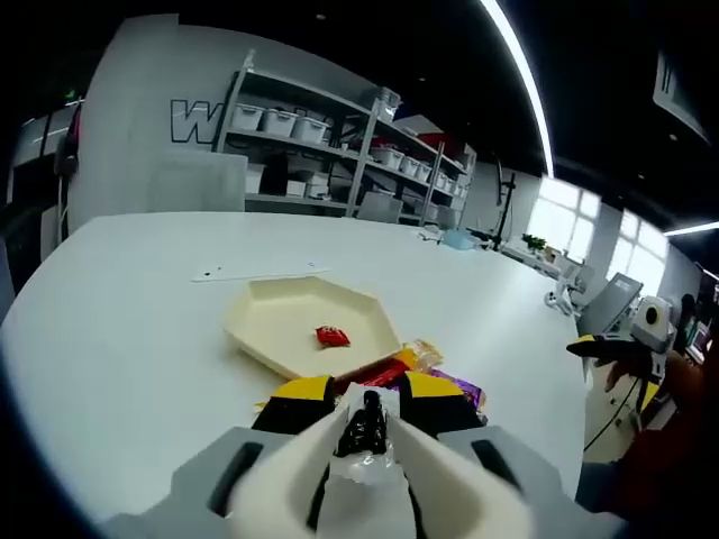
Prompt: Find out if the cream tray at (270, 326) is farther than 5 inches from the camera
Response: Yep.

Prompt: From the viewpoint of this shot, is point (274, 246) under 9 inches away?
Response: Nope.

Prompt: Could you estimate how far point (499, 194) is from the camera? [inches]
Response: 67.5

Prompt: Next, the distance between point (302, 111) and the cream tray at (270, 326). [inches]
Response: 110.5

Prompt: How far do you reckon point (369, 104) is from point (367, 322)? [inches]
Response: 107.8

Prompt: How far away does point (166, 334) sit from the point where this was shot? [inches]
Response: 7.8

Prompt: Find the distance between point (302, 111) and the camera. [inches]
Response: 88.1

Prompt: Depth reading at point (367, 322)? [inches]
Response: 13.0

